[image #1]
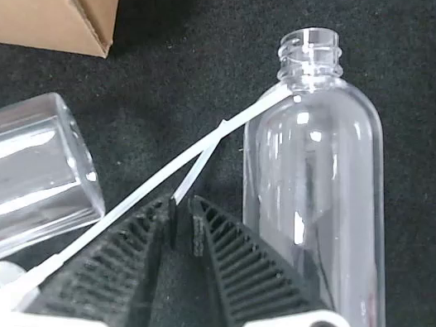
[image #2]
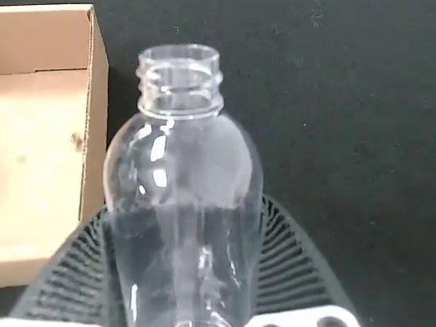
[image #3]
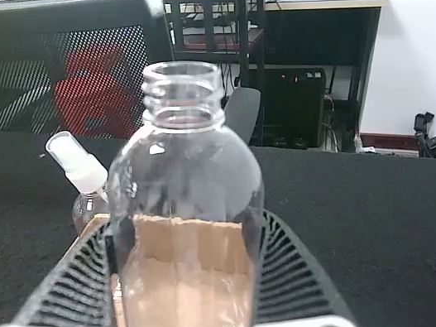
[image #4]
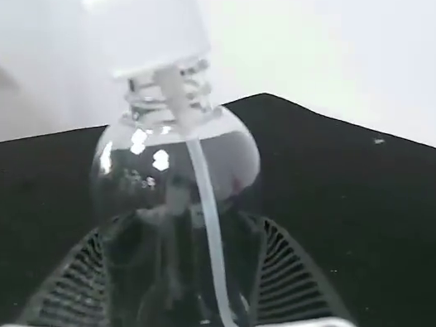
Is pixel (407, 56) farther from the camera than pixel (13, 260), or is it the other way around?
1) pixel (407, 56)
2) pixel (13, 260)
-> 1
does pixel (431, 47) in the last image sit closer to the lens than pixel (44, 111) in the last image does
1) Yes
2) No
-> 1
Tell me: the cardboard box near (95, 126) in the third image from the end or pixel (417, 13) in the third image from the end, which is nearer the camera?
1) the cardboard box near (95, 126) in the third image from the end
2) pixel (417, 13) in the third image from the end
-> 1
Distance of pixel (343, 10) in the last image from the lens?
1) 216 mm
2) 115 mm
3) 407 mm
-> 3
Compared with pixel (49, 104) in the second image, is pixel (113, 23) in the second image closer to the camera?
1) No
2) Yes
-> 1
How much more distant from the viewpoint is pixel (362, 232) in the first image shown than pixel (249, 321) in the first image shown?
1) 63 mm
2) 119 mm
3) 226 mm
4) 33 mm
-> 1
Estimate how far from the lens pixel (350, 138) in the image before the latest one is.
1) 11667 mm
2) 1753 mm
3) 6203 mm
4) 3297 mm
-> 2
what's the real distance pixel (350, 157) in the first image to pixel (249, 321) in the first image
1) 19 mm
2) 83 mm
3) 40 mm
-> 2
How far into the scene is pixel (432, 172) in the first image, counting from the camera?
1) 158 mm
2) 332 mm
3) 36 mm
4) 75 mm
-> 1
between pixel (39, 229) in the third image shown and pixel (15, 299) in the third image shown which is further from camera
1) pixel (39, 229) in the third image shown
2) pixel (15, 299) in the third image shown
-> 1
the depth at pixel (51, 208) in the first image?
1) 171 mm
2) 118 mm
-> 2
